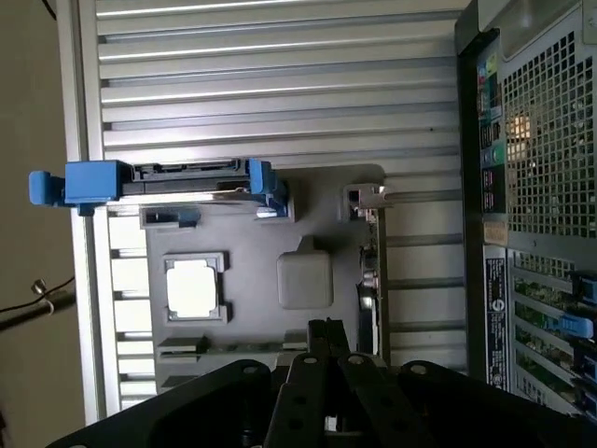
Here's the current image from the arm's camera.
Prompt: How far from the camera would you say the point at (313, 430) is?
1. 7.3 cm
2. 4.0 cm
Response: 1

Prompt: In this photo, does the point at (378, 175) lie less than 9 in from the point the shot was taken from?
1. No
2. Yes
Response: 1

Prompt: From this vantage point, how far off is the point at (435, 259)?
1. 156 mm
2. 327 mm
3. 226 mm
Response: 2

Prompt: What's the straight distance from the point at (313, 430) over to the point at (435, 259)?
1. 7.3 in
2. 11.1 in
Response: 2

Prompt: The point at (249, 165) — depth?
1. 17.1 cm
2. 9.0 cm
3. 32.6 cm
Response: 1

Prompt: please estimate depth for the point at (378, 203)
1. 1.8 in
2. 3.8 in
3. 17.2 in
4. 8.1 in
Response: 4

